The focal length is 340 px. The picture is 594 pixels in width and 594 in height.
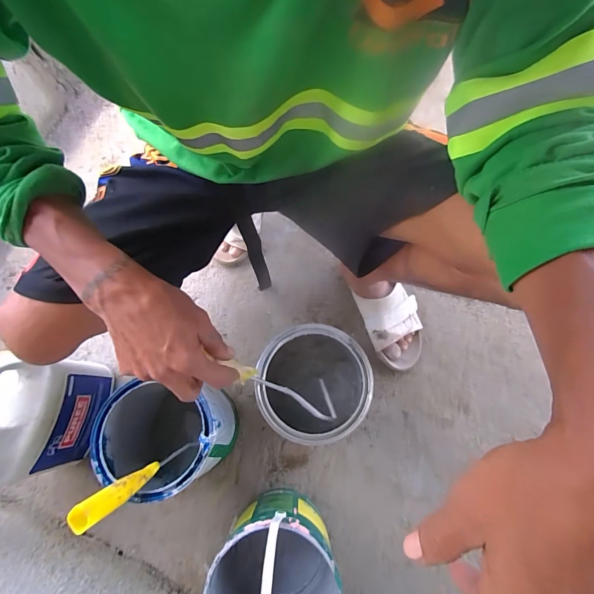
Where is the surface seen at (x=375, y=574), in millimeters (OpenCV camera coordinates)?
(135, 476, 577)

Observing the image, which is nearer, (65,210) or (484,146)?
(484,146)

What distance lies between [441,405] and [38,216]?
0.688 metres

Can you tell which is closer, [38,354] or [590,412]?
[590,412]

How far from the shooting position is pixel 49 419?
0.504m

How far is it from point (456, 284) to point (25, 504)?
812mm

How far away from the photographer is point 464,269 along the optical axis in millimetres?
342

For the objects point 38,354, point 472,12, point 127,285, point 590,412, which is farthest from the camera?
point 38,354

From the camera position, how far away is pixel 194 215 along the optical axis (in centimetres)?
48.0

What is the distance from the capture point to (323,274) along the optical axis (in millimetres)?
737

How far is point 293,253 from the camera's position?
29.69 inches

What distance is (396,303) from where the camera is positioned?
2.116 feet

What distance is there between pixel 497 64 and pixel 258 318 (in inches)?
22.42

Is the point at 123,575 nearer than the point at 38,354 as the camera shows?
No

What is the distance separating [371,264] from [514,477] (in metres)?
0.371

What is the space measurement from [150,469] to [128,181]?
0.393 m

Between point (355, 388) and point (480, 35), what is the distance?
52.2 cm

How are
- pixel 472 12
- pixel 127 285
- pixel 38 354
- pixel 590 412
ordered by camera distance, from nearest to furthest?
pixel 590 412
pixel 472 12
pixel 127 285
pixel 38 354

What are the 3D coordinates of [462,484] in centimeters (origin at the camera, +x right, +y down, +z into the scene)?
(8.6, 9.7, 17.4)

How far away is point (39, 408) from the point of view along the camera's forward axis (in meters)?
0.489

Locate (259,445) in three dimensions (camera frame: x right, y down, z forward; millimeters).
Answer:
(-72, 283, 640)

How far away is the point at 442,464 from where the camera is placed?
0.633m

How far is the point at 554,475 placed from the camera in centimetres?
13.9
